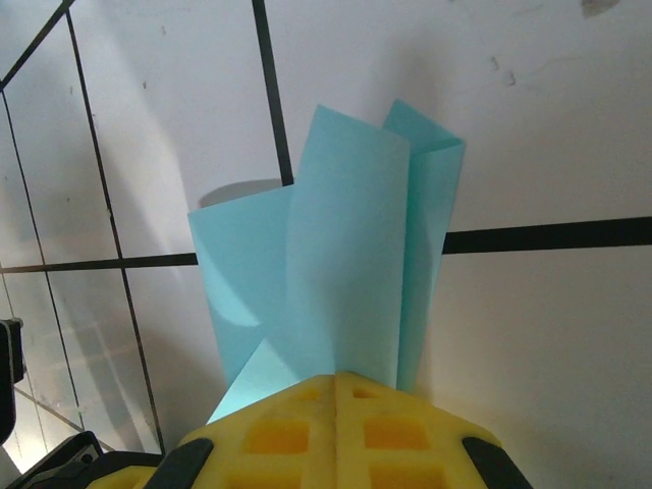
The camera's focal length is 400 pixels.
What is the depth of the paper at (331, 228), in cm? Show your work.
True size ≈ 5.7 cm
Endpoints: (318, 108), (347, 368)
Size in the image = √((347 - 318)² + (368 - 108)²) = 262 px
Distance = focal length × true size / size in the image = 400 × 5.7 / 262 = 8.7 cm
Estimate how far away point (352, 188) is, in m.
0.079
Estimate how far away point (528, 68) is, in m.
0.061
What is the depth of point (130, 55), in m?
0.129
